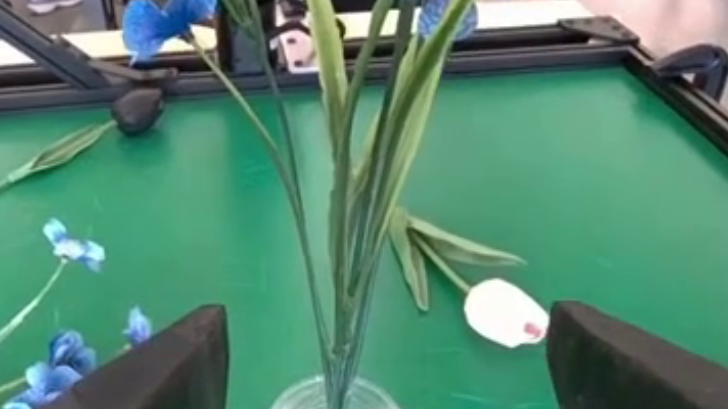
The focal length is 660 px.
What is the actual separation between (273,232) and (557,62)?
0.358 metres

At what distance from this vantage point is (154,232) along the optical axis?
0.443m

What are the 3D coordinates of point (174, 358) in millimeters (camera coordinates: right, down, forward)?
(-23, 19, 80)

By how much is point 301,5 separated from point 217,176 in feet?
0.675

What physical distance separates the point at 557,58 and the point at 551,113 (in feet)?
0.308

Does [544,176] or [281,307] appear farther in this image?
[544,176]

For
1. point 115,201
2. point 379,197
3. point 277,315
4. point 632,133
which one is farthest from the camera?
point 632,133

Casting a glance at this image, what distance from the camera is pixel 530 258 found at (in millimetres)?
432

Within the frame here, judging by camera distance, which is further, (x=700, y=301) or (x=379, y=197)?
(x=700, y=301)

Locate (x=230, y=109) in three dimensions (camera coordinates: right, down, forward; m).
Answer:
(-0.119, -0.083, 0.581)

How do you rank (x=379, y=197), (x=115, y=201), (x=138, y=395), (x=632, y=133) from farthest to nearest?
(x=632, y=133)
(x=115, y=201)
(x=379, y=197)
(x=138, y=395)

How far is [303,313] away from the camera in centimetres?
38.6

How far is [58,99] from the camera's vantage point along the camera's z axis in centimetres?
57.5

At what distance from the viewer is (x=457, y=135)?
55.3 cm

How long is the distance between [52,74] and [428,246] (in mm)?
393

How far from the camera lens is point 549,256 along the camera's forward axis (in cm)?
43.5

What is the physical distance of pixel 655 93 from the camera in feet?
2.028

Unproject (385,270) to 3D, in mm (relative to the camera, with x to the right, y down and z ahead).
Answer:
(13, 42, 418)

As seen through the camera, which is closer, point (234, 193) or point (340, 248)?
point (340, 248)

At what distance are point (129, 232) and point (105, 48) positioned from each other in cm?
33.9

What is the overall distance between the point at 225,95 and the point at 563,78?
0.315m

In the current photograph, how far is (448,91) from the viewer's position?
61.6 centimetres

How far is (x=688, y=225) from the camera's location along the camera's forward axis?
0.464 meters
